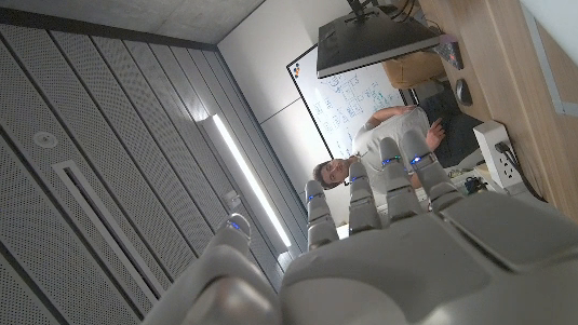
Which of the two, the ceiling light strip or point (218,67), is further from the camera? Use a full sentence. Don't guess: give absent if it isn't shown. As for the ceiling light strip and point (218,67), the farther away is point (218,67).
